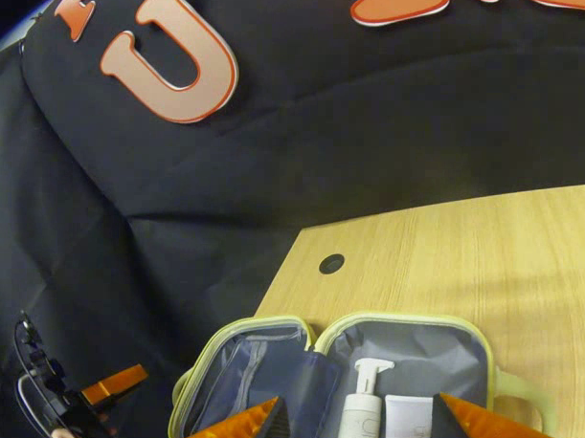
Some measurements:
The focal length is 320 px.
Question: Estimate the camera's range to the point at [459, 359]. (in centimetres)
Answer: 28 cm.

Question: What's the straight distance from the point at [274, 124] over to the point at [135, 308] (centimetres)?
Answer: 63 cm.

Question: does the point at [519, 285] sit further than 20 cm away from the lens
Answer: Yep.

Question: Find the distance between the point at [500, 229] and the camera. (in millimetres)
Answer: 416 mm.

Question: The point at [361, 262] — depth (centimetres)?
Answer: 53 cm.

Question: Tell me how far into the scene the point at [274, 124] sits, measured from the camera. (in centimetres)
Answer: 47 cm.

